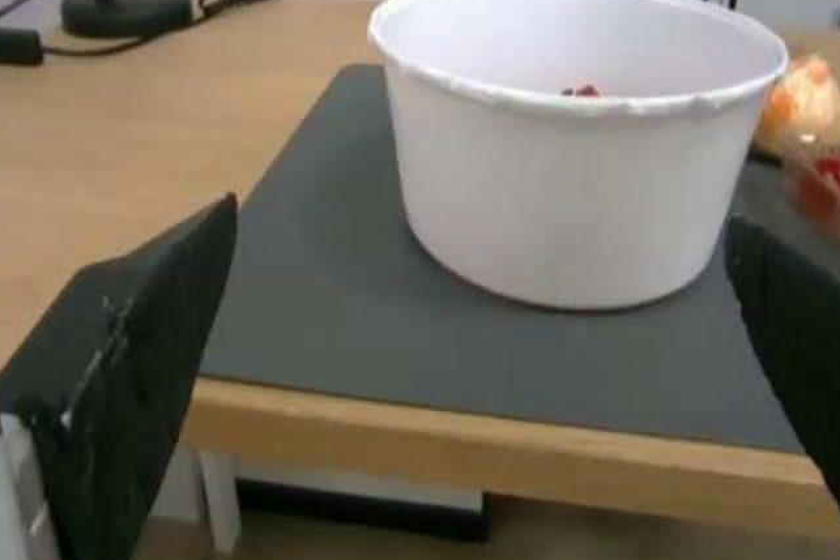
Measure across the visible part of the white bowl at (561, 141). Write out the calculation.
Physical size ≈ 17.9 cm
Edge pixels: (393, 119), (741, 165)
Apparent size = √((741 - 393)² + (165 - 119)²) = 351 px
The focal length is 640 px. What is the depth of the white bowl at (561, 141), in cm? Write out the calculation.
Distance from the camera = focal length × physical size / apparent size = 640 × 17.9 / 351 = 32.6 cm
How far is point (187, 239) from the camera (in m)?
0.110
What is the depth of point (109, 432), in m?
0.084
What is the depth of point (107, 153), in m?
0.484
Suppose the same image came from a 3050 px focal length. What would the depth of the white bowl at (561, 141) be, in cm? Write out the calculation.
Distance from the camera = focal length × physical size / apparent size = 3050 × 17.9 / 351 = 155.5 cm
